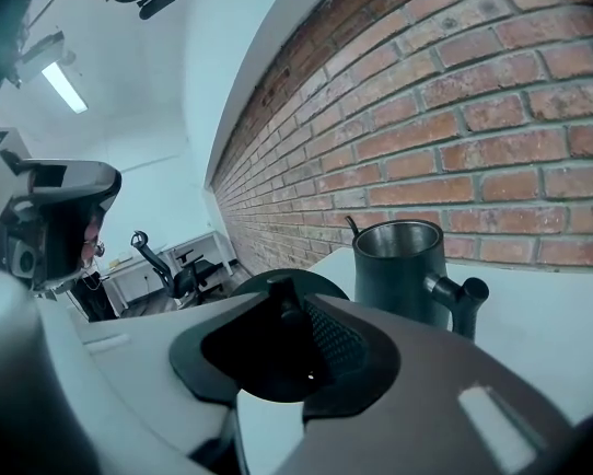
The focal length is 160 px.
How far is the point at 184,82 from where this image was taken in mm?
1212

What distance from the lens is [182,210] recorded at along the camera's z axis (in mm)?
2323

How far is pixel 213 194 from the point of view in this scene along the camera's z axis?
246.6 centimetres

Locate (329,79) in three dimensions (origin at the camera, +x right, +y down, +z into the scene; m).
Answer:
(0.089, -0.394, 0.305)

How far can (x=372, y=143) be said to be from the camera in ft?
1.041

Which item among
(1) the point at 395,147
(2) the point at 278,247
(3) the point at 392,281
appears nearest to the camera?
(3) the point at 392,281

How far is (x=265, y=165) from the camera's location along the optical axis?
0.743m

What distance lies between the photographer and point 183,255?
181.5cm

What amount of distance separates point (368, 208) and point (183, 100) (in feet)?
9.803

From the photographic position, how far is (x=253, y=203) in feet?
3.503

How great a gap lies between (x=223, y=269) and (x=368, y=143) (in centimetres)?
280.6

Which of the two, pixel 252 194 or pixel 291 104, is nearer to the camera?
pixel 291 104

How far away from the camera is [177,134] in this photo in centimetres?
209.3

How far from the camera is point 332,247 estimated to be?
0.586m

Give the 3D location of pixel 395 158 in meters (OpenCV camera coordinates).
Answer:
(0.209, -0.160, 0.293)

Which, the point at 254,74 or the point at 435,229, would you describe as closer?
the point at 435,229

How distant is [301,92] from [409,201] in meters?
0.435

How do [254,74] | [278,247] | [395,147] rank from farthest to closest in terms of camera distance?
[278,247] → [254,74] → [395,147]

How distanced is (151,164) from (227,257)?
200.4 centimetres

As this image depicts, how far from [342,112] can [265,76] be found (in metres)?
0.420

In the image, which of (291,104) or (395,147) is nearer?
(395,147)

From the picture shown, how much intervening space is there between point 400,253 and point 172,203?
2.984 meters

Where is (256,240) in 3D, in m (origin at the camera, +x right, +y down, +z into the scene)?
(-0.323, 0.025, 1.321)
